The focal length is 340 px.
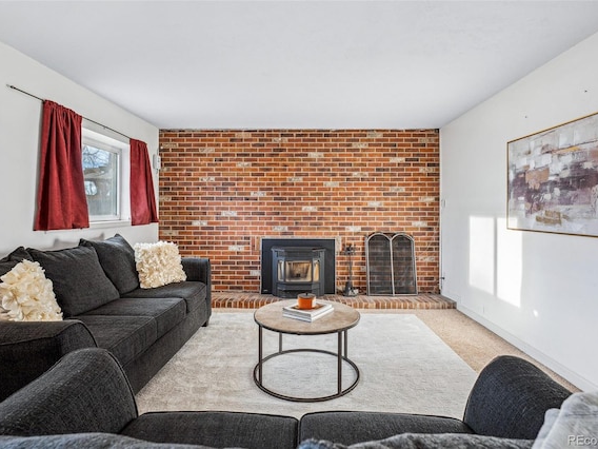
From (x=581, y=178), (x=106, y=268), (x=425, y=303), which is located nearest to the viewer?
(x=581, y=178)

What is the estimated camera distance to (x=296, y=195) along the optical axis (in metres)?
4.80

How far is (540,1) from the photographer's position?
1892mm

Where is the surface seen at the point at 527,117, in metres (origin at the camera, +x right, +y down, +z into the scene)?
(1.93, -0.90, 2.90)

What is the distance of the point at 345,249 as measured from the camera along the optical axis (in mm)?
4754

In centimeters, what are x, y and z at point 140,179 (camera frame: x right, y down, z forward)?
(-192, -54, 418)

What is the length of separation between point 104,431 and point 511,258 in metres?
3.31

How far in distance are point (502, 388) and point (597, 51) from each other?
240cm

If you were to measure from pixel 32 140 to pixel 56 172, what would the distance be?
0.27 m

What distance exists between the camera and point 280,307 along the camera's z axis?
256cm

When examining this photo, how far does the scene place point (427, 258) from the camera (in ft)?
15.7

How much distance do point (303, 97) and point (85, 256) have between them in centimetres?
239

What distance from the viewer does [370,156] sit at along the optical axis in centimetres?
476

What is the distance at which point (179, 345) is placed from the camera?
2746 mm

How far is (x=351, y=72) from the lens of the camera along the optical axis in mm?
2815

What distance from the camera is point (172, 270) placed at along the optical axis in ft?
10.9

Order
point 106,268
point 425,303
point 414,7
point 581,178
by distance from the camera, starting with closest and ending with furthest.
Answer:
1. point 414,7
2. point 581,178
3. point 106,268
4. point 425,303

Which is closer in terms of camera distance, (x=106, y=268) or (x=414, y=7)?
(x=414, y=7)

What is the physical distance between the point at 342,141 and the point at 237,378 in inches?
134

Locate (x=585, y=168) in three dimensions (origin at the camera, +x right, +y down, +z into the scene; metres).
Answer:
(1.90, -0.37, 2.28)

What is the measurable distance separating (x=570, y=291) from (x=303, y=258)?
274 centimetres

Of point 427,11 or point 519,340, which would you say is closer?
point 427,11
